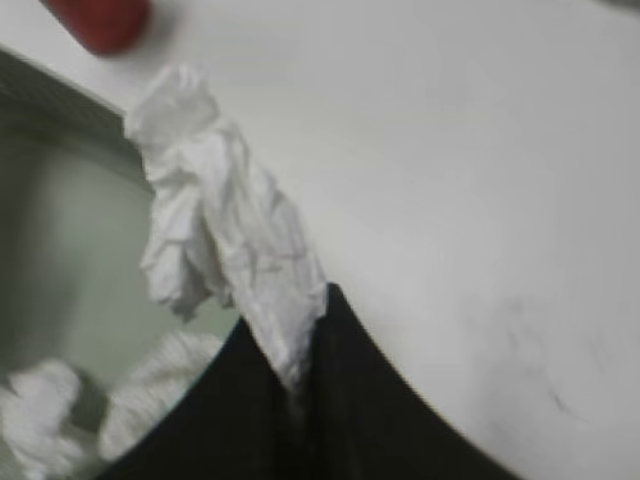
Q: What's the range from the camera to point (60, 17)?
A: Estimated at 32.3 centimeters.
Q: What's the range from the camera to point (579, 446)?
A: Estimated at 25.8 centimeters.
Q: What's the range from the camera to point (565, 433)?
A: Estimated at 26.0 centimeters.
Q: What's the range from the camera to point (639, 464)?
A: Estimated at 25.2 centimeters.
